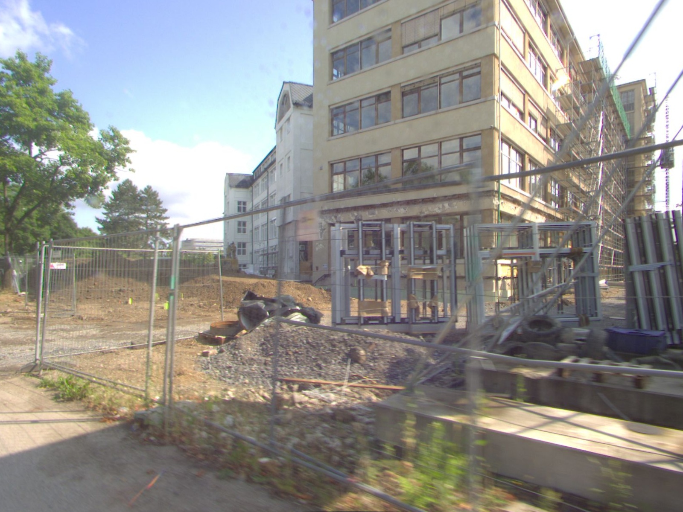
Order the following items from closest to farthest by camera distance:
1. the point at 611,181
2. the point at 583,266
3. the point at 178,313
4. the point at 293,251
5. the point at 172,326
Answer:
the point at 583,266 < the point at 172,326 < the point at 178,313 < the point at 293,251 < the point at 611,181

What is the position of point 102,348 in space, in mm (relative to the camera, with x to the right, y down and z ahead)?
(-4865, 1814, 8629)

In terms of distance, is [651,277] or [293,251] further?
[293,251]

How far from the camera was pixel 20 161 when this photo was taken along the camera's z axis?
64.1ft

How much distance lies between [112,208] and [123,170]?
213ft

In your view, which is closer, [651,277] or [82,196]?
[651,277]

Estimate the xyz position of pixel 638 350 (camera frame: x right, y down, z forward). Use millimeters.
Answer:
(4060, 1250, 5612)

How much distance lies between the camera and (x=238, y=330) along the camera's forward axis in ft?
28.7

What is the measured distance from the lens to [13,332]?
11563 millimetres

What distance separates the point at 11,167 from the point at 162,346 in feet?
54.5

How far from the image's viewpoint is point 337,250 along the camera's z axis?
9.66m

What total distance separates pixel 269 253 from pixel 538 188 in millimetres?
45071

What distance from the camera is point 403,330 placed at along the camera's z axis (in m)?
8.87

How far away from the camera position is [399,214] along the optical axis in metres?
25.8

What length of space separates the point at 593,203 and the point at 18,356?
144 ft

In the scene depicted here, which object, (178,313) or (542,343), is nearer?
(542,343)

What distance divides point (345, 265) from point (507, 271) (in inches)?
721

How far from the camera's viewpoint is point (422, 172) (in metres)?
2.29

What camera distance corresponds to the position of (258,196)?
76.7 meters

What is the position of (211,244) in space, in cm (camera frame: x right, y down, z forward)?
(-118, -10, 383)

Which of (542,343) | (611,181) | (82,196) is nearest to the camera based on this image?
(542,343)

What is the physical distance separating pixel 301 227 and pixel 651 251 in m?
36.4

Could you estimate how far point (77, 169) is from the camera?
20399 millimetres
